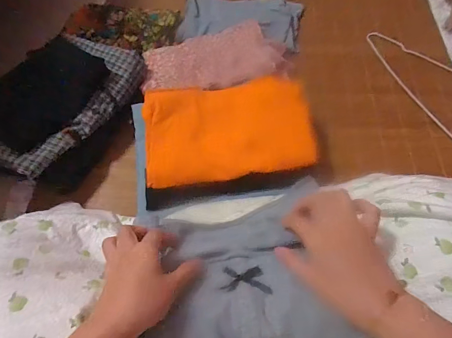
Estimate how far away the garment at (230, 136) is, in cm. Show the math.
Opposite edges: (145, 153), (314, 131)
Actual size ≈ 28.9 cm
Apparent size = √((314 − 145)² + (153 − 131)²) = 170 px
Focal length ≈ 330 px
Depth = focal length × actual size ÷ apparent size = 330 × 28.9 ÷ 170 = 56.1 cm
